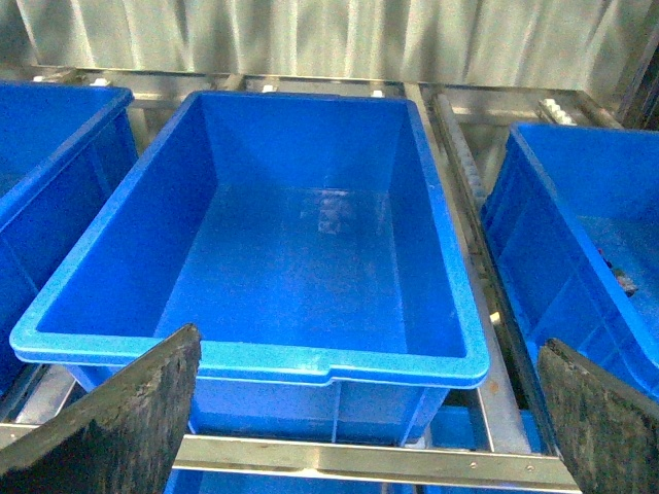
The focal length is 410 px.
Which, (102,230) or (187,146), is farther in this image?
(187,146)

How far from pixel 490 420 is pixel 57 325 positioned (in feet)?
1.288

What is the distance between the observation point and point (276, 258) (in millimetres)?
615

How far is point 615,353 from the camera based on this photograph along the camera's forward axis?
35.2 cm

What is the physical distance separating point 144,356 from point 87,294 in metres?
0.330

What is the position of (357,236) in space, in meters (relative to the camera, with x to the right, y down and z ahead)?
(0.045, -0.027, 0.662)

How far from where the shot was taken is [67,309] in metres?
0.335

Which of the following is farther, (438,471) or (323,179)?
(323,179)

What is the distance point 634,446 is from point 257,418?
35.6 cm

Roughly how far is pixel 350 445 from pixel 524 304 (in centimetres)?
28.5

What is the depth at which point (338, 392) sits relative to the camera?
33.3 cm

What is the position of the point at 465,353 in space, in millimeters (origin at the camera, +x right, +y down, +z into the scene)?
(100, 74, 301)

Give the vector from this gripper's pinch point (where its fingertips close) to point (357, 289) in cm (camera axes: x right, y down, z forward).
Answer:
(3.0, 2.9, 46.9)

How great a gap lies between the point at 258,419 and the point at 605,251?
2.023ft

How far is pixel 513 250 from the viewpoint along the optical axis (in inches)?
22.09

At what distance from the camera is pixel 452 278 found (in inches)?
14.39

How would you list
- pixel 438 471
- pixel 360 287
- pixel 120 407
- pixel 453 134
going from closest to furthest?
1. pixel 120 407
2. pixel 438 471
3. pixel 360 287
4. pixel 453 134

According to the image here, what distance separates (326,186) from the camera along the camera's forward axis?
2.462 ft

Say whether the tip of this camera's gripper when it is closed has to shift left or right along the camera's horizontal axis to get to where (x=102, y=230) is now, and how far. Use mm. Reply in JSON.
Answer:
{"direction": "left", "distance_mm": 224}

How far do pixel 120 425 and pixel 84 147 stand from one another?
1.897 ft

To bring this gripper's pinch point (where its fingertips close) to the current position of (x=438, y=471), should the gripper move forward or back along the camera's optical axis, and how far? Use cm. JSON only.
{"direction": "forward", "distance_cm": 27.7}

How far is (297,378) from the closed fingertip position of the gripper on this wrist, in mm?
194

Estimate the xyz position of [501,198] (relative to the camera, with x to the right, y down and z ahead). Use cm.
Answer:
(25.8, -8.2, 61.3)

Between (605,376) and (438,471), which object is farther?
(438,471)

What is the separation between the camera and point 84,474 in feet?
0.210

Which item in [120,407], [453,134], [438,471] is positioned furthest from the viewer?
[453,134]

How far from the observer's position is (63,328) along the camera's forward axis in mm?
328
